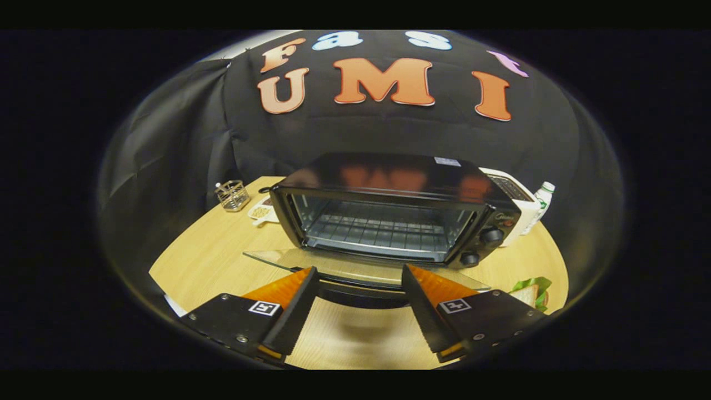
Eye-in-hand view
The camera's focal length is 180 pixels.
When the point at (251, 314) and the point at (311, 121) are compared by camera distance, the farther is the point at (311, 121).
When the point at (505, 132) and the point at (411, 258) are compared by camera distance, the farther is the point at (505, 132).
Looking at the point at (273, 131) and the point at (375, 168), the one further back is the point at (273, 131).
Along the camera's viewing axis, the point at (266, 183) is 71.4 cm out.
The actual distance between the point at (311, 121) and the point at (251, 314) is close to 73.4 cm.
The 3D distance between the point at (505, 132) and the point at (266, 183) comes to 98.0 cm.
